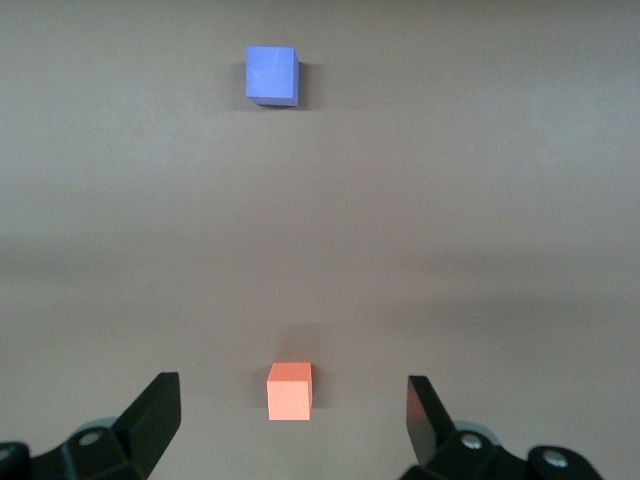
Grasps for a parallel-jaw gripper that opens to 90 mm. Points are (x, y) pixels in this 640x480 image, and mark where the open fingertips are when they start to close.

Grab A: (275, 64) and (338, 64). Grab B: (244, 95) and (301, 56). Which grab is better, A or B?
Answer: B

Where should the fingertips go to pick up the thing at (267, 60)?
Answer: [[243, 77], [304, 80]]

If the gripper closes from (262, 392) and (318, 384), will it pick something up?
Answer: Yes

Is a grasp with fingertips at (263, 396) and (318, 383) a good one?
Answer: Yes

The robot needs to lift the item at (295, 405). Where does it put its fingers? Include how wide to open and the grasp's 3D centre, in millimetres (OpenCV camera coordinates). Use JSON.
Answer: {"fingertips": [[265, 388], [316, 388]], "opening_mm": 80, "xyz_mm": [-49, 227, 593]}

